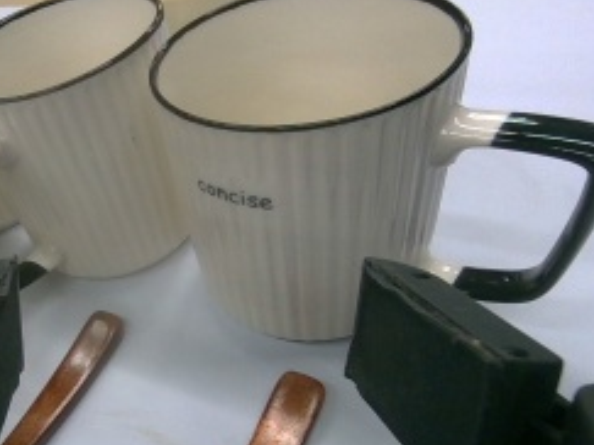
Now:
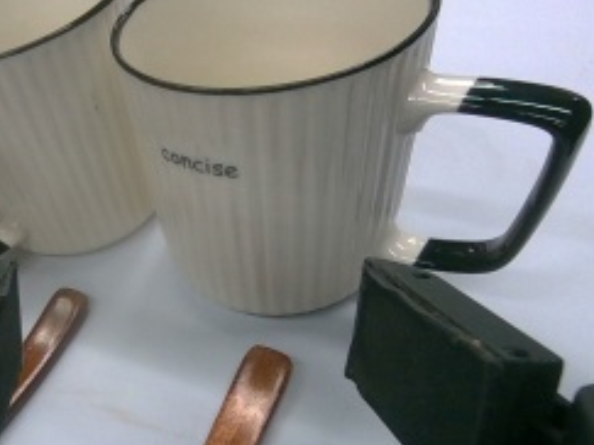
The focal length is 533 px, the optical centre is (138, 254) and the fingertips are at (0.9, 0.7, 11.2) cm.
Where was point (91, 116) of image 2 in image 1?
[129, 147]
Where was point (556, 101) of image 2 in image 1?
[586, 135]
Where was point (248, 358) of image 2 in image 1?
[281, 383]
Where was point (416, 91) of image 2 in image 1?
[448, 126]
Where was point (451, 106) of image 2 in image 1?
[482, 140]
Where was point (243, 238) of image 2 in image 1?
[277, 266]
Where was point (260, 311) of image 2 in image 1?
[293, 337]
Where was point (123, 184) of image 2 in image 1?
[158, 211]
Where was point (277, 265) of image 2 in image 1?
[310, 291]
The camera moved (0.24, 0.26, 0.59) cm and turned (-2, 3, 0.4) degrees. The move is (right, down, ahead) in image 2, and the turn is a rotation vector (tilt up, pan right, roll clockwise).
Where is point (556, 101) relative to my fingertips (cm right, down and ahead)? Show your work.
In image 1: (586, 135)
Lens distortion: small
Corrected for the turn = (586, 135) rotated by (2, -3, -0.4) degrees = (543, 118)
Parallax in y = 118 − 101 = 17 px
Pixels from centre = 118 − 254 = -136 px
Depth = (focal length × move down − pixels from centre × move ahead) / parallax = (533 × 0.26 − (-136) × 0.59) / 17 = (138.58 − (-80.24)) / 17 = 218.82 / 17 = 12.9 cm
Right of the camera = (x − centre x) × depth / focal length = (556 − 138) × 12.9 / 533 = 10.1 cm
Down from the camera = (y − centre y) × depth / focal length = (101 − 254) × 12.9 / 533 = -3.7 cm
Offset = (right, down, depth) − fingertips = (10.1, -3.7, 12.9) − (0.9, 0.7, 11.2) = (9.2, -4.4, 1.7) cm
Would closing now pinch that exact spot? no
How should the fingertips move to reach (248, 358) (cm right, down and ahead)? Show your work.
In image 1: (281, 383)
Lens distortion: small
Corrected for the turn = (281, 383) rotated by (2, -3, -0.4) degrees = (251, 361)
Parallax in x = 251 − 248 = 3 px, too small to triangulate
Estimated depth ≈ 17.6 cm
Right of the camera = (x − centre x) × depth / focal length = (248 − 138) × 17.6 / 533 = 3.6 cm
Down from the camera = (y − centre y) × depth / focal length = (358 − 254) × 17.6 / 533 = 3.4 cm
Offset = (right, down, depth) − fingertips = (3.6, 3.4, 17.6) − (0.9, 0.7, 11.2) = (2.7, 2.7, 6.4) cm
Would closing now pinch that exact spot? no
